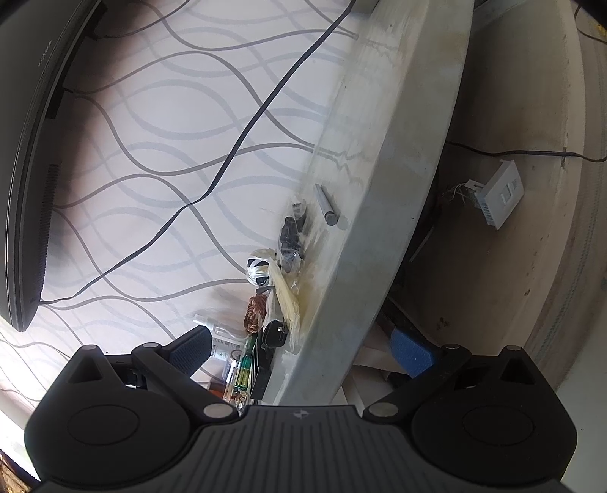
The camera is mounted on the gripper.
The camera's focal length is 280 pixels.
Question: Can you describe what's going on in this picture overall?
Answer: The view is turned sideways and shows a pale, glossy shelf with a cluster of small items against a wall with wavy grey lines. A large dark screen is on one side, and a lower shelf holds a small white box. The gripper's two black fingers with blue pads reach in from the edge of the picture.

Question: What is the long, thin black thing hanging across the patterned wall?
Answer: It is a black cable.

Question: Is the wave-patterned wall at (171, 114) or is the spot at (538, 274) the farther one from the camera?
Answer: wave-patterned wall at (171, 114)

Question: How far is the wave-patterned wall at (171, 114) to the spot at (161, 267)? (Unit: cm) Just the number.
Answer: 29.3

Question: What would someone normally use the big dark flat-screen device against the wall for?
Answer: It looks like a television, which is normally used for watching shows and videos.

